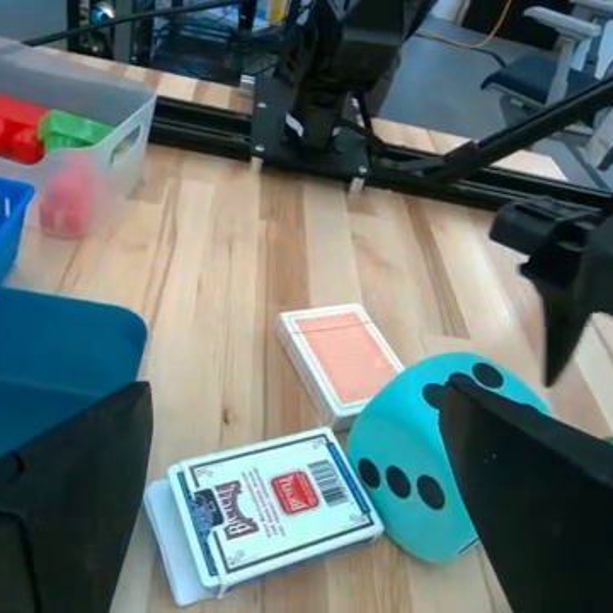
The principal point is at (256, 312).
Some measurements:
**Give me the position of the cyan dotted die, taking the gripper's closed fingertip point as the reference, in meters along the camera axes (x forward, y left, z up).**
(0.163, -0.060, -0.051)

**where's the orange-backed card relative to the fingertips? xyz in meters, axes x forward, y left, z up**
(0.254, -0.051, -0.016)

